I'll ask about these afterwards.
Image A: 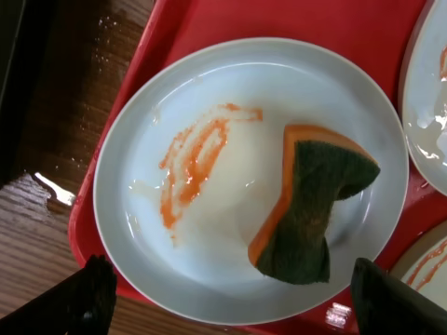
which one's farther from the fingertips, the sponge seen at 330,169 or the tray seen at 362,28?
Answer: tray
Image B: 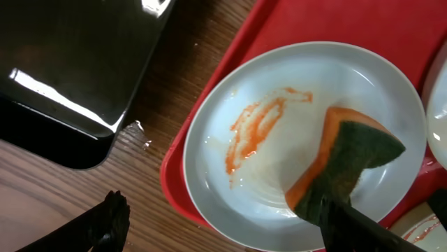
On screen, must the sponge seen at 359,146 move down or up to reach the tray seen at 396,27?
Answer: up
